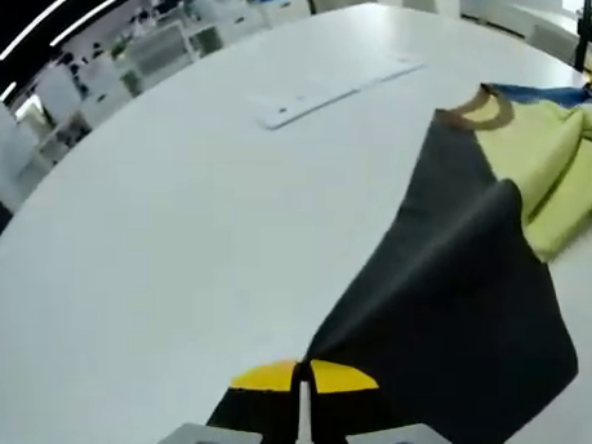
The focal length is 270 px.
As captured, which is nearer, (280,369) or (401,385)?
(280,369)

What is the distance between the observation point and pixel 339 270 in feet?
0.598

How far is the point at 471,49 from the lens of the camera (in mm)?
383

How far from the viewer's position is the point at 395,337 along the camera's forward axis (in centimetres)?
13.7

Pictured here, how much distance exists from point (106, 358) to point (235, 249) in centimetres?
16.2

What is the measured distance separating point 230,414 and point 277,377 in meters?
0.027

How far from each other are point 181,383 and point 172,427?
35 millimetres

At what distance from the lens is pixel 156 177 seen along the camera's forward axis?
32.1cm

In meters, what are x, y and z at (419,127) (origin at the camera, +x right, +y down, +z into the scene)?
(0.128, -0.102, 0.256)

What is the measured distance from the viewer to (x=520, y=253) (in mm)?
140

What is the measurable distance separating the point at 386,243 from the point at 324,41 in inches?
20.61

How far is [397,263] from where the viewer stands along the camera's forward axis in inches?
6.53

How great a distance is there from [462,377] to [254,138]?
30.2cm

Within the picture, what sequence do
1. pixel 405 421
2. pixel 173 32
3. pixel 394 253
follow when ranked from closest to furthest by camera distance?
1. pixel 405 421
2. pixel 394 253
3. pixel 173 32

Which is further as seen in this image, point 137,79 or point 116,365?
point 137,79

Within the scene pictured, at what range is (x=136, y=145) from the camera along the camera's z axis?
16.42 inches

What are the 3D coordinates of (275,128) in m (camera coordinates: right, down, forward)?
(-0.024, -0.111, 0.310)

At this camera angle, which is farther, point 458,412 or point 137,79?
point 137,79

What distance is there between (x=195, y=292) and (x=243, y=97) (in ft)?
1.042

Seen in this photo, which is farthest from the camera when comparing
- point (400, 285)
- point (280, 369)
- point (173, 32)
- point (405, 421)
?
point (173, 32)

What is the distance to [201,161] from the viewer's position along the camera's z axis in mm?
309

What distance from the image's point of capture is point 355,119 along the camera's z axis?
0.937 feet

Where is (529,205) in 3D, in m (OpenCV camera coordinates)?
(0.179, -0.018, 0.154)
